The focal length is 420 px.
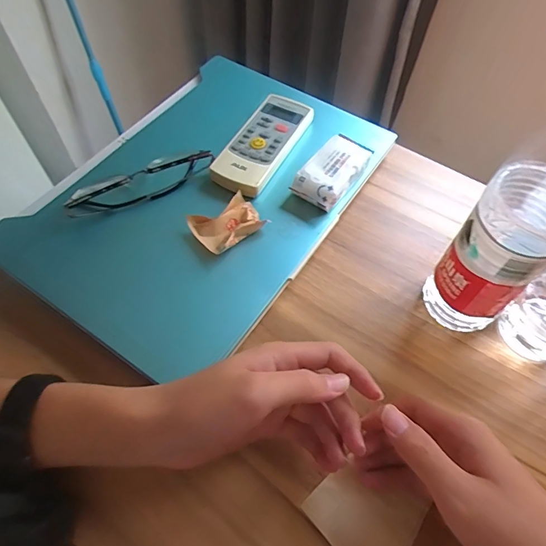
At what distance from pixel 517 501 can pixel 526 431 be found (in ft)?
0.383

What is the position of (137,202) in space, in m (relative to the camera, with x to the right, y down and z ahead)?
(-0.132, -0.068, 0.406)

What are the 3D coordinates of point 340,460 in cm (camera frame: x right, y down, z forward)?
(4.3, 11.9, 26.6)

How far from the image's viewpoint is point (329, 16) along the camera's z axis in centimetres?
118.3

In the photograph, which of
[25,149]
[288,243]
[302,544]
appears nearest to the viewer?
[302,544]

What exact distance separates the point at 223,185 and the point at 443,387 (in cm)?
26.9

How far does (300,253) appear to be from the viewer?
37.8 centimetres

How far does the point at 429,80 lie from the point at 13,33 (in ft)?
3.478

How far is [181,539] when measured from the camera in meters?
0.282

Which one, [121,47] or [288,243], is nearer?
[288,243]

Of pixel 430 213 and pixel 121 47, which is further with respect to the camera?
pixel 121 47

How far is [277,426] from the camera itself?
11.85 inches

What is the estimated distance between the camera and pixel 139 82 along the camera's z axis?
127.1 centimetres

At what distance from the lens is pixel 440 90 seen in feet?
4.112

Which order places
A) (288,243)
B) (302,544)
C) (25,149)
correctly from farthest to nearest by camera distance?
(25,149)
(288,243)
(302,544)

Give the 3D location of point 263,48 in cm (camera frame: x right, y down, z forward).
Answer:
(-3.0, -69.1, 129.2)

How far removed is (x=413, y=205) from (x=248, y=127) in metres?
0.195

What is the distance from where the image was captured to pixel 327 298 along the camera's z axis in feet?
1.265

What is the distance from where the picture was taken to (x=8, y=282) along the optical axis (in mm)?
388

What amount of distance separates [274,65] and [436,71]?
475 mm

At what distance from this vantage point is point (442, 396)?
13.13 inches

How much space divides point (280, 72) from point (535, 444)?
124.6 centimetres

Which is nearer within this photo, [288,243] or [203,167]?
[288,243]
